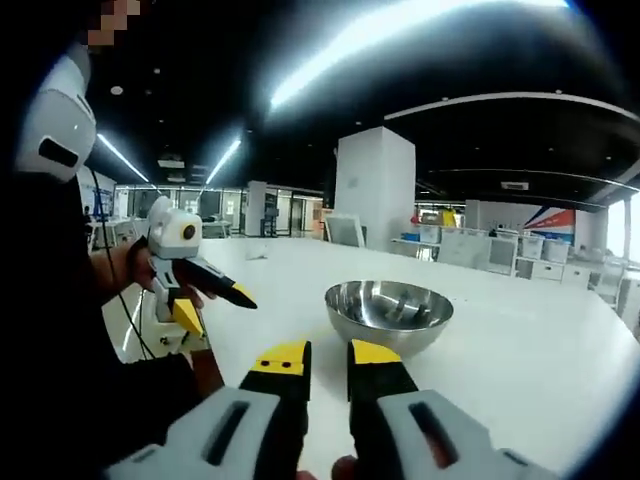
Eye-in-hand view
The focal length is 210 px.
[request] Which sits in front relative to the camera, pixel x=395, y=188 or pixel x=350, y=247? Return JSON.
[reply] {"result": "pixel x=350, y=247"}
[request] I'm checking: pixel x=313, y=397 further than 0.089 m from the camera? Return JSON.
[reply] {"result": true}
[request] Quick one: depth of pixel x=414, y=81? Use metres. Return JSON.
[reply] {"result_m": 1.95}
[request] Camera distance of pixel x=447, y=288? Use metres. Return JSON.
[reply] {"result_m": 0.63}
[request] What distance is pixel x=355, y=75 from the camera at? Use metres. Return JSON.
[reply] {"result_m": 2.03}
